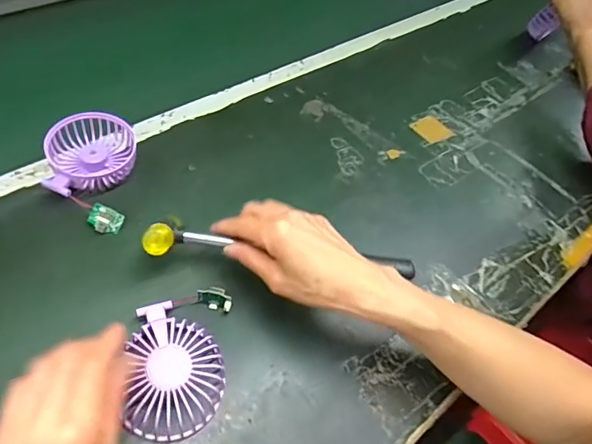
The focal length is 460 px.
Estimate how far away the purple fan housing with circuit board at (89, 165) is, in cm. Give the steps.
Edges: (100, 111), (100, 233)
Real size ≈ 12.8 cm
Size in the image = 233 − 111 = 122 px
Distance from the camera = focal length × real size / size in the image = 460 × 12.8 / 122 = 48.3 cm
